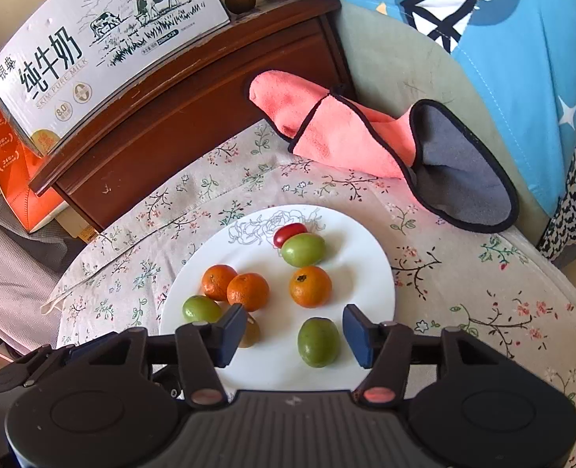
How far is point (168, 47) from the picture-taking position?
321 millimetres

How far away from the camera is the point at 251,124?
15.39 inches

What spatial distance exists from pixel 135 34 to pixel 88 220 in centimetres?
30.0

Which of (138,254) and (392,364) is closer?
(392,364)

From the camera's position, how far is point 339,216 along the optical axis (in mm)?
265

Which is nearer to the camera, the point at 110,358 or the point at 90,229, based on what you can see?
the point at 110,358

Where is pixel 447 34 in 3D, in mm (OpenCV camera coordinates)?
(123, -157, 163)

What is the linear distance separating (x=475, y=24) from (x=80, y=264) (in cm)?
57.9

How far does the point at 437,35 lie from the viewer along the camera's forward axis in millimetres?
174

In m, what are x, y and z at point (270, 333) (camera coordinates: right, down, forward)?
(-0.014, 0.079, 0.223)

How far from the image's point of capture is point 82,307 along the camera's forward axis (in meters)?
0.359

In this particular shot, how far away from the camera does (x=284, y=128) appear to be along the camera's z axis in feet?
1.194

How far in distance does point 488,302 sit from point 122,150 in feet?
1.467

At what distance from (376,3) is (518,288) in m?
0.289

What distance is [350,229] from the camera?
252 millimetres

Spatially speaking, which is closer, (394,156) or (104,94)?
(394,156)

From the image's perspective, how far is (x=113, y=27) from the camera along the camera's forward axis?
0.272 metres

